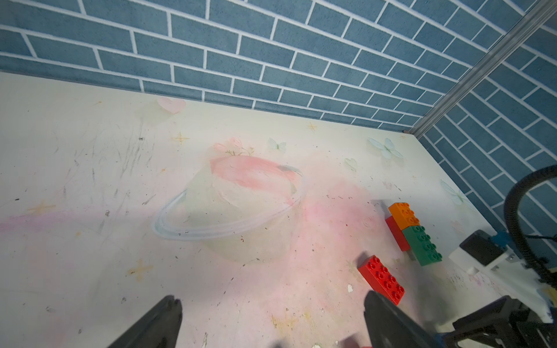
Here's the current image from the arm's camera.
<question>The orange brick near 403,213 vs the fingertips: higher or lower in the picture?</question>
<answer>higher</answer>
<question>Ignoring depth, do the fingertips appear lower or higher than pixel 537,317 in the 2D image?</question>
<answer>higher</answer>
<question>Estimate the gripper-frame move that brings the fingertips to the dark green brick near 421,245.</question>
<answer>right: 260 mm / down: 151 mm / forward: 197 mm</answer>
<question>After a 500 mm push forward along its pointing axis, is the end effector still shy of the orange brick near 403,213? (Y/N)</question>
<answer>N</answer>
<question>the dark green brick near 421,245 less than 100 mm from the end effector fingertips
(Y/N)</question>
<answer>N</answer>
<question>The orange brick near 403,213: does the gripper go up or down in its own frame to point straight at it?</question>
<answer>down</answer>
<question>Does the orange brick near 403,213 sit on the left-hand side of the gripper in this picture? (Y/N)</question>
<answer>N</answer>
